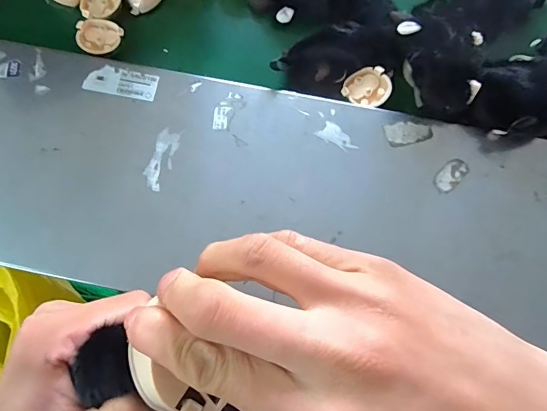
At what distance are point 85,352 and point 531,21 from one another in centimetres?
62.2

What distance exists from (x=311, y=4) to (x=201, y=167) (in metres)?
0.235

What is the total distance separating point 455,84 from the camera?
16.89 inches

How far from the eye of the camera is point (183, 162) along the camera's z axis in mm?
409

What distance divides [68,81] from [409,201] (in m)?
0.381

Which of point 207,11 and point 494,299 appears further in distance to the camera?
point 207,11

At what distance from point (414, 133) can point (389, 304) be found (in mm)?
339

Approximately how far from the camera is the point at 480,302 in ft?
1.349

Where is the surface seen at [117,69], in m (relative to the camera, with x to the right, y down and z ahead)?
(-0.174, -0.150, 0.427)

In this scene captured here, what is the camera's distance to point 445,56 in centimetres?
41.4

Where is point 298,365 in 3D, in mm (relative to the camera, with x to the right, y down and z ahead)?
(7, 51, 131)

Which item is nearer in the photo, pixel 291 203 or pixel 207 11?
pixel 291 203

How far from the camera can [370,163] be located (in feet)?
1.420

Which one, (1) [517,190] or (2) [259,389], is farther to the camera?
(1) [517,190]

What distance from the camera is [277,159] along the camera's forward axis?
421mm

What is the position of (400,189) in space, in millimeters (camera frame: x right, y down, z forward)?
(125, -17, 430)

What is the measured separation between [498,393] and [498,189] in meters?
0.343

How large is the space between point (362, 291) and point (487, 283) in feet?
1.068

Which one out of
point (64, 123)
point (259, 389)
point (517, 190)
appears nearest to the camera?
point (259, 389)

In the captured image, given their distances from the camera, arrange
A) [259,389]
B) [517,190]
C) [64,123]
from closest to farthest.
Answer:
[259,389] → [64,123] → [517,190]

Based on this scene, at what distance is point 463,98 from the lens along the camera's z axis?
439 millimetres

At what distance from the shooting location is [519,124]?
43.7 centimetres

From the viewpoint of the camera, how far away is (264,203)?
41.0 cm
